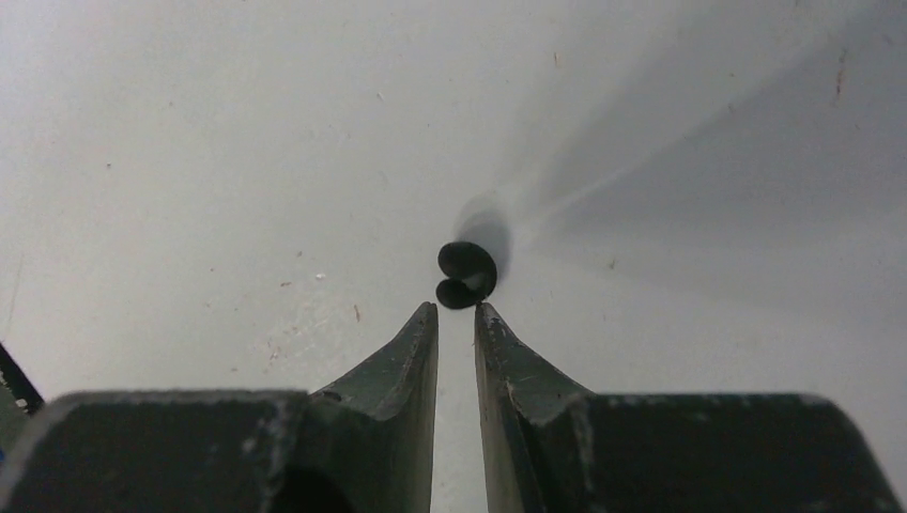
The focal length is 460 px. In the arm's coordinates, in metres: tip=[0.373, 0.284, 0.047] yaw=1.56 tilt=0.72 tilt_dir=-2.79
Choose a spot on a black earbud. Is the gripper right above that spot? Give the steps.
Black earbud: at (466, 274)
Going straight down, the gripper lands at: (475, 290)
Error right in the image ≈ -0.003 m
Error up in the image ≈ 0.006 m
Image right, in the arm's axes = (cos(yaw), sin(yaw)) = (cos(1.56), sin(1.56)) = (0.011, 1.000)
Image up, in the arm's axes = (-sin(yaw), cos(yaw)) = (-1.000, 0.011)
Move = error right × image right + error up × image up = -0.003 × (0.011, 1.000) + 0.006 × (-1.000, 0.011) = (-0.006, -0.003) m
New position = tip + move = (0.373, 0.284) + (-0.006, -0.003) = (0.367, 0.281) m
Distance to move = √((-0.006)² + (-0.003)²) = 0.007 m
Lined up (within 0.02 m)? 0.007 < 0.02, so yes
